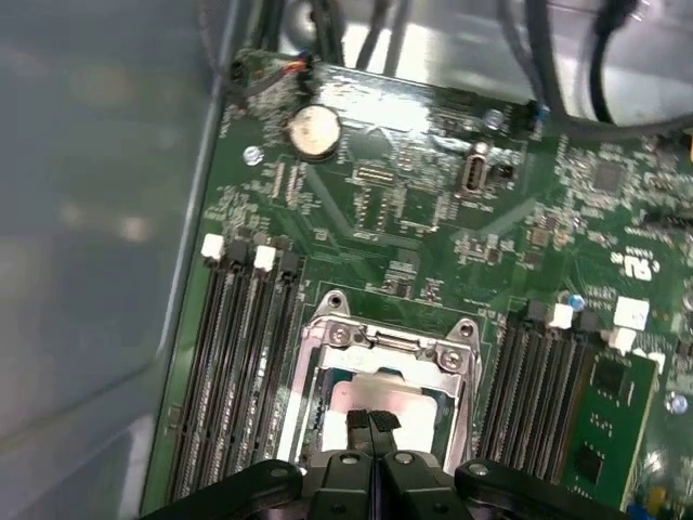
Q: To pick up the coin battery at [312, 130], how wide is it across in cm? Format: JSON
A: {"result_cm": 2.2}
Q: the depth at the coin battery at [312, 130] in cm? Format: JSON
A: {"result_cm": 17.3}
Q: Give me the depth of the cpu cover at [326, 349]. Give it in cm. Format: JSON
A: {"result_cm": 17.5}
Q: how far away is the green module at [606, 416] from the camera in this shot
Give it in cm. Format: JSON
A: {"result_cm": 15.8}
